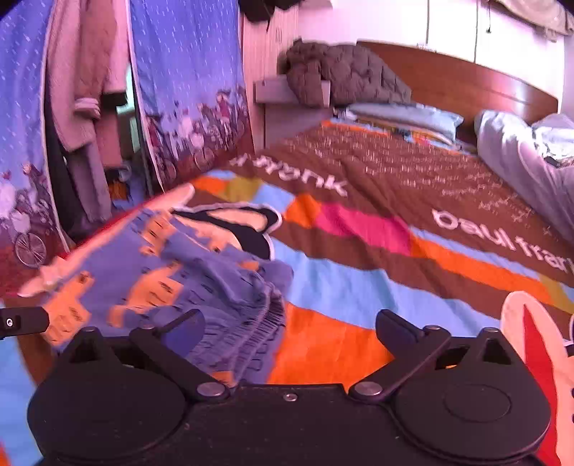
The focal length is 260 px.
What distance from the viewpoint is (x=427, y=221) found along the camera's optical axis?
1.363ft

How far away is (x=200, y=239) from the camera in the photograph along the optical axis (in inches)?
10.87

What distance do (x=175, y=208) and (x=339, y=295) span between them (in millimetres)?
263

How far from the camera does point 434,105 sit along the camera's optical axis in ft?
4.322

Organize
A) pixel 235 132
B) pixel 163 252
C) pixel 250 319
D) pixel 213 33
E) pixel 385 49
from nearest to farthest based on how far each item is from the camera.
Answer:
pixel 250 319, pixel 163 252, pixel 213 33, pixel 235 132, pixel 385 49

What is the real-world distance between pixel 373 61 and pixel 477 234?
1441 mm

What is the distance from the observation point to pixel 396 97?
1256 millimetres

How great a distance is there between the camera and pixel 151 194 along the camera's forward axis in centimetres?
94.1

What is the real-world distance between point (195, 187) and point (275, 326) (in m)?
0.326

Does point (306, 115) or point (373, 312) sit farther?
point (306, 115)

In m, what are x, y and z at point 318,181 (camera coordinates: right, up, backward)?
(0.056, 0.131, -0.512)

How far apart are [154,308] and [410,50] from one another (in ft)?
6.188

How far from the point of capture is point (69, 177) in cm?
60.5

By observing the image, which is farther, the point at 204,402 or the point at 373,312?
the point at 373,312

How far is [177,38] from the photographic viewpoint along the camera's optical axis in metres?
0.675

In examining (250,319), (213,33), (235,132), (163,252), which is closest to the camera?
(250,319)

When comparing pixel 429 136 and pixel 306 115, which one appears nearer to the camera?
pixel 429 136

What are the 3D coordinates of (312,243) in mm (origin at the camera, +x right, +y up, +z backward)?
(29, 6, -346)

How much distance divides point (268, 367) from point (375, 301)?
5.15 inches

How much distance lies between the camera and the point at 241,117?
1.100m

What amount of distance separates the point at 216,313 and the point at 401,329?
0.136m

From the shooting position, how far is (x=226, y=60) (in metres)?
0.902

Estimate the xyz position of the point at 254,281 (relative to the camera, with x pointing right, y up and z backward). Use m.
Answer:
(-0.028, -0.027, -0.214)
